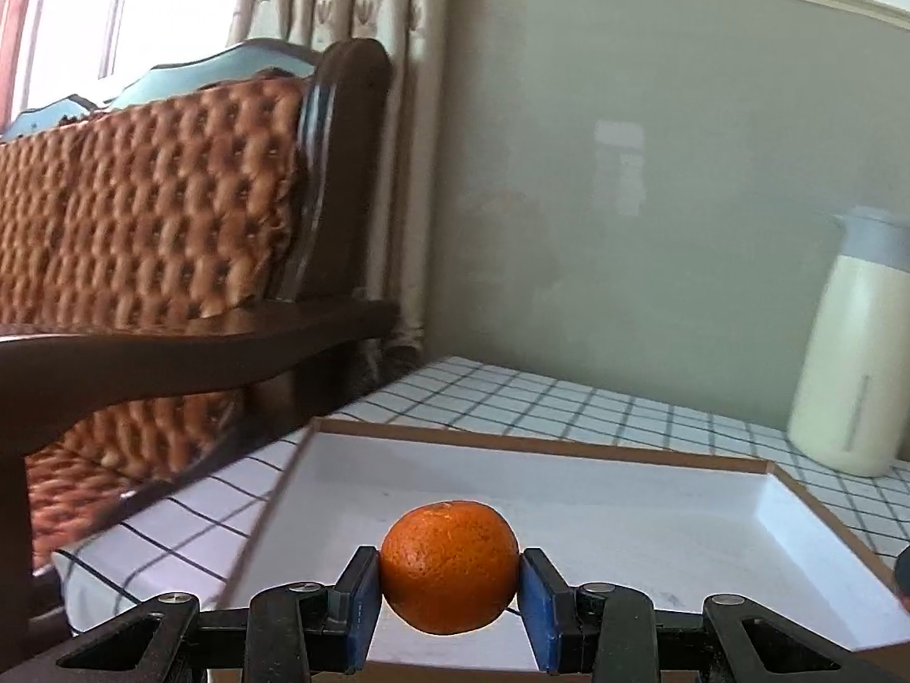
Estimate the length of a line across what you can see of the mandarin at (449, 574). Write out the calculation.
Real span ≈ 3.3 cm
Edges: (443, 501), (455, 633)
Span in pixels = √((455 - 443)² + (633 - 501)²) = 133 px
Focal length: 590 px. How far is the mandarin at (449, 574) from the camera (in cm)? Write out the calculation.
Distance from the camera = focal length · real span / span in pixels = 590 · 3.3 / 133 = 14.6 cm
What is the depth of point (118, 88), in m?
0.818
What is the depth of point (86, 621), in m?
0.265
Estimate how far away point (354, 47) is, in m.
0.598
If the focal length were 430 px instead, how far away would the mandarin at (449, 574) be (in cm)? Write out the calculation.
Distance from the camera = focal length · real span / span in pixels = 430 · 3.3 / 133 = 10.7 cm
